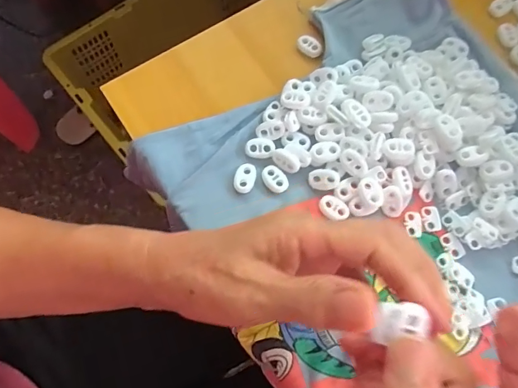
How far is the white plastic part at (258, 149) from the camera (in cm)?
33.1
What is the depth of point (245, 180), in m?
0.323
